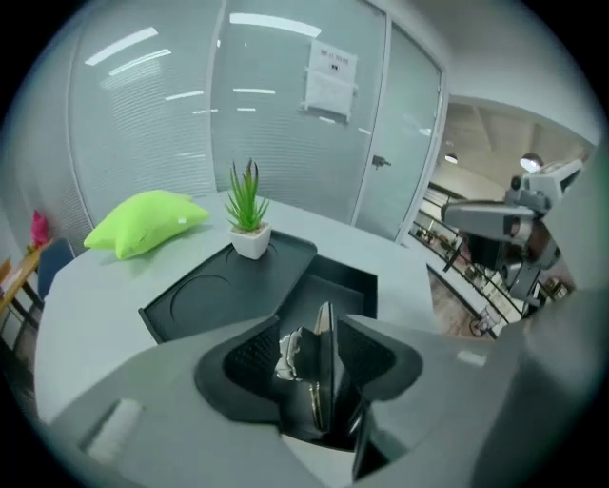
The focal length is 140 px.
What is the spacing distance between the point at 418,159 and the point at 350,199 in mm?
944

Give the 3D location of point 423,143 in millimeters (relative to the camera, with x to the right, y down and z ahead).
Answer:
(1209, -1044, 1030)

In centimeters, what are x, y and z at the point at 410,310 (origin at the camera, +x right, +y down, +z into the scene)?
(20.7, 12.8, 23.3)

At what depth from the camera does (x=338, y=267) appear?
246 millimetres

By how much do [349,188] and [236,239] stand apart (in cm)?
106.6

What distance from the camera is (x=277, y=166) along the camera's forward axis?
2.597 feet

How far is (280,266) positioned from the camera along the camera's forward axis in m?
0.210

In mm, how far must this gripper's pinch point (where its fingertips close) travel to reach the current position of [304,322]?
109

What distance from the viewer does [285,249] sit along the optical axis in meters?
0.243

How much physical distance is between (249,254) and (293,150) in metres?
0.809

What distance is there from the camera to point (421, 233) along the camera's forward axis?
180.1cm

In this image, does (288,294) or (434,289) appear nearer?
(288,294)

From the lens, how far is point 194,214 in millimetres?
328

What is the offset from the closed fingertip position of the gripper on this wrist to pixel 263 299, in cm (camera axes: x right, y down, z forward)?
(-5.9, 1.1, 5.1)

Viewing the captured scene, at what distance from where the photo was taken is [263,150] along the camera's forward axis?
0.709 metres

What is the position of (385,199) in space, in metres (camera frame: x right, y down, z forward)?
(0.790, -0.452, 1.272)

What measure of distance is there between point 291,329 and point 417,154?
1.792 m

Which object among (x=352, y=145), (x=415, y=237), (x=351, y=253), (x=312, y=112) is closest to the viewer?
(x=351, y=253)

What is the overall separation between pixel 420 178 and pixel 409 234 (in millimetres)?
933

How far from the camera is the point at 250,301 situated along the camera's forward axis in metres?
0.156

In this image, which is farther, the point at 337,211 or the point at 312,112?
the point at 337,211

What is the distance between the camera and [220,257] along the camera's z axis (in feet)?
0.674

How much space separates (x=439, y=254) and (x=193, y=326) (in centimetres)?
247.0

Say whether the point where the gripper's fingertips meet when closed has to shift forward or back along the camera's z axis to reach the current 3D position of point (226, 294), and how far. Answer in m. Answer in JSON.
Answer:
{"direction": "forward", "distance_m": 0.048}

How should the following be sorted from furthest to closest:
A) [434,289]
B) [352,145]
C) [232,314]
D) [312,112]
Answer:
[434,289] → [352,145] → [312,112] → [232,314]

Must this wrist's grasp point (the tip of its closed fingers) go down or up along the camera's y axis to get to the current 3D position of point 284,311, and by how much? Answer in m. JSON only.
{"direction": "down", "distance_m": 0.048}

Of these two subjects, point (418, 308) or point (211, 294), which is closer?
point (211, 294)
